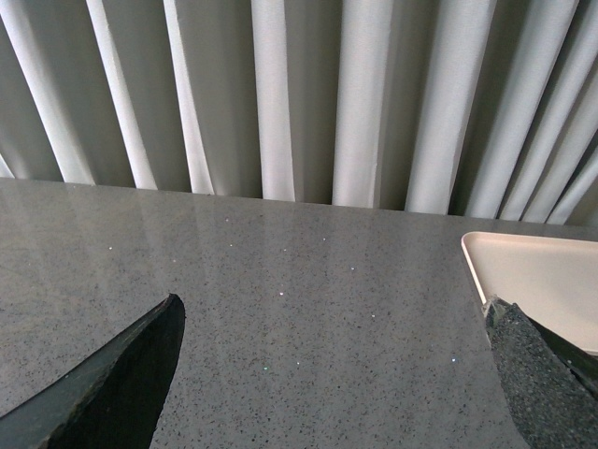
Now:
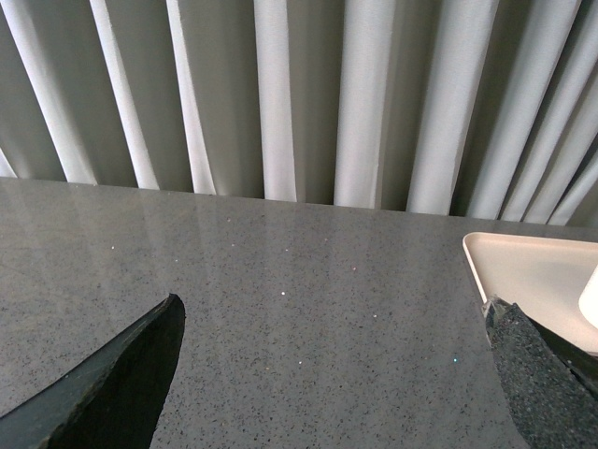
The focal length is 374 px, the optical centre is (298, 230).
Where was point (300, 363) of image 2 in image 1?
[298, 363]
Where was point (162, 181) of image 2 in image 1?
[160, 182]
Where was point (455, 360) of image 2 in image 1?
[454, 360]
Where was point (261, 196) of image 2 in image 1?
[259, 196]
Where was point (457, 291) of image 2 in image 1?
[456, 290]
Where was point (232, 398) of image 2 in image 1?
[229, 398]
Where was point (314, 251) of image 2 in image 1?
[312, 251]
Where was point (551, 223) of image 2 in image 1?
[550, 222]
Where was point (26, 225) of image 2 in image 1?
[24, 226]
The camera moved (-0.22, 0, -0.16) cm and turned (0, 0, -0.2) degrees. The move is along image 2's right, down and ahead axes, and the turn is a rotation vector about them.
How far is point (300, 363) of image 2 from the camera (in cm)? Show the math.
Same point in image 1: (298, 363)
Lens distortion: small
Without the rotation = (298, 363) rotated by (0, 0, 0.2) degrees = (298, 363)
Disparity in x = 298 − 300 = -2 px, too small to triangulate
Estimated depth ≈ 38.1 cm
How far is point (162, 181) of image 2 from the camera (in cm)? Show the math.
Same point in image 1: (160, 182)
Lens distortion: small
Without the rotation = (160, 182) rotated by (0, 0, 0.2) degrees = (160, 182)
Disparity in x = 160 − 162 = -2 px, too small to triangulate
Estimated depth ≈ 72.0 cm
